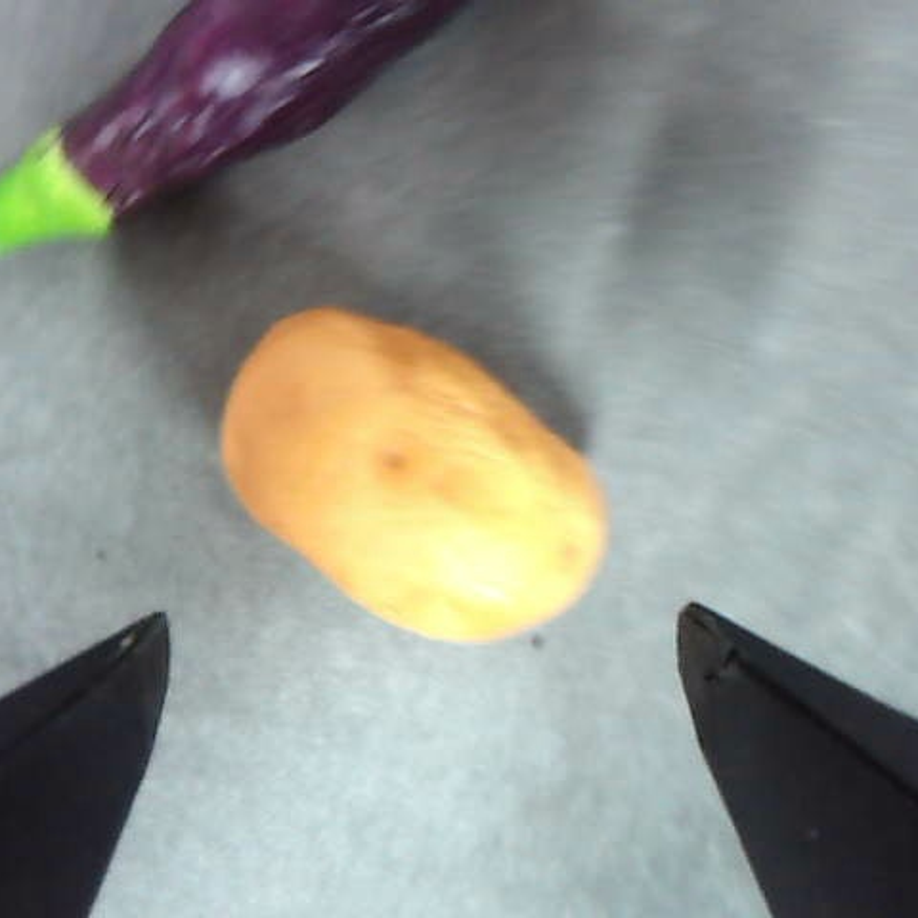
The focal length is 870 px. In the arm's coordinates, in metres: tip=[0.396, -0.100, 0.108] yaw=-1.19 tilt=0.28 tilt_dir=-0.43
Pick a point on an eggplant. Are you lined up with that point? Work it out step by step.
Eggplant: at (232, 92)
Where the gripper would land: (382, 558)
Error right in the image ≈ -0.025 m
Error up in the image ≈ 0.093 m
Image right, in the arm's axes = (cos(yaw), sin(yaw)) = (cos(-1.19), sin(-1.19)) = (0.372, -0.928)
Image up, in the arm's axes = (-sin(yaw), cos(yaw)) = (0.928, 0.372)
Move = error right × image right + error up × image up = -0.025 × (0.372, -0.928) + 0.093 × (0.928, 0.372) = (0.077, 0.058) m
Goal = tip + move = (0.396, -0.100) + (0.077, 0.058) = (0.473, -0.042) m
Distance to move = √(0.077² + 0.058²) = 0.096 m
Lined up (within 0.02 m)? 0.096 ≥ 0.02, so no
